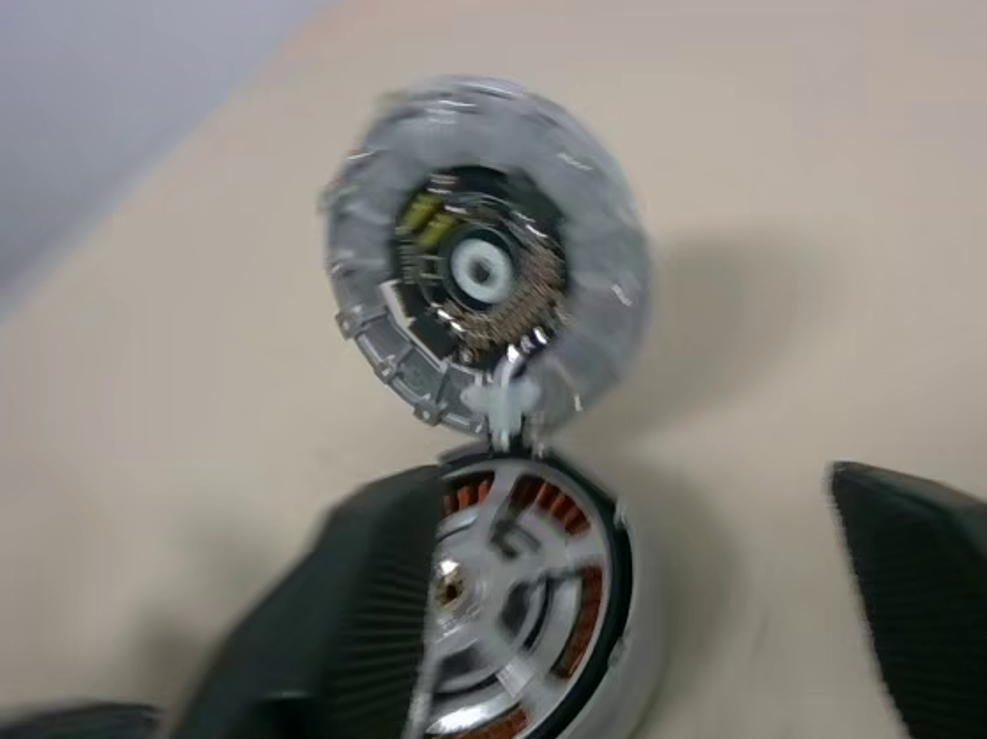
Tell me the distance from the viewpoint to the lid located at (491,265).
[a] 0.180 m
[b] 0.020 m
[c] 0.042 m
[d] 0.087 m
a
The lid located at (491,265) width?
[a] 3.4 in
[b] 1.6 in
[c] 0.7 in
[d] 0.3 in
a
